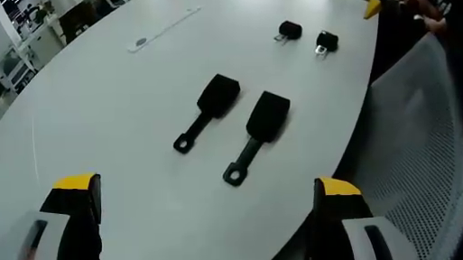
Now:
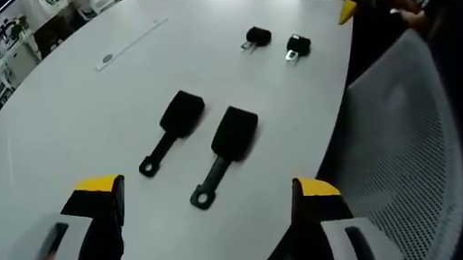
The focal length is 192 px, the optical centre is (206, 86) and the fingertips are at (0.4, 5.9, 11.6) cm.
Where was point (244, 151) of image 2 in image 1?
[275, 133]
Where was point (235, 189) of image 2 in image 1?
[266, 168]
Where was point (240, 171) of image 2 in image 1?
[271, 152]
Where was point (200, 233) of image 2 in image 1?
[228, 211]
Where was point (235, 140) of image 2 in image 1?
[267, 123]
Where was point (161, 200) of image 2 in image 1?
[193, 176]
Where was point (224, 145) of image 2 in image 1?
[257, 127]
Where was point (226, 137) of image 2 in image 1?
[260, 120]
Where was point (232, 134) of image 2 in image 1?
[265, 116]
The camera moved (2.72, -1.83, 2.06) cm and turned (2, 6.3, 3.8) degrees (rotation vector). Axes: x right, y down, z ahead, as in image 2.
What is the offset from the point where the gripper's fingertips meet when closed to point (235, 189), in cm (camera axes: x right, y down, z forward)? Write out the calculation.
In image 1: (266, 168)
Lens distortion: too large to triangulate
Estimated depth ≈ 23.8 cm
Right of the camera ≈ 4.0 cm
Down from the camera ≈ 14.3 cm
Offset = (right, down, depth) − fingertips = (4.0, 14.3, 23.8) − (0.4, 5.9, 11.6) = (3.6, 8.4, 12.2) cm
Between the fingers? no
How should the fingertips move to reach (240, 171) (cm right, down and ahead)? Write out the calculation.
In image 1: (271, 152)
Lens distortion: too large to triangulate
Estimated depth ≈ 25.3 cm
Right of the camera ≈ 4.9 cm
Down from the camera ≈ 12.3 cm
Offset = (right, down, depth) − fingertips = (4.9, 12.3, 25.3) − (0.4, 5.9, 11.6) = (4.5, 6.4, 13.7) cm
Between the fingers? no
